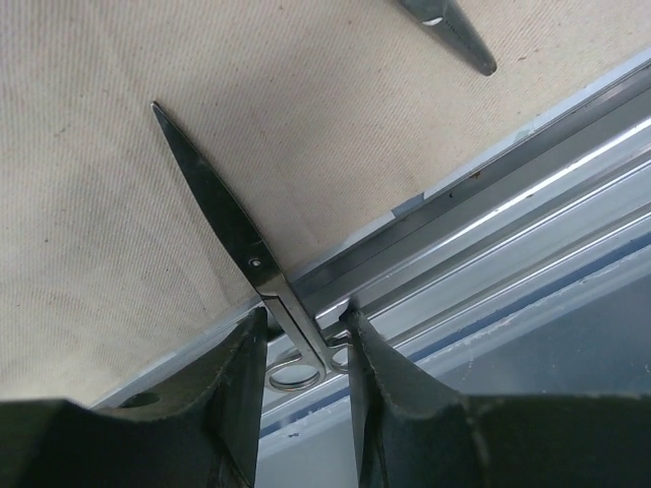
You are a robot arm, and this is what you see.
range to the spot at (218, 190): 92mm
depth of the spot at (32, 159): 78mm
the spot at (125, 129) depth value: 78mm
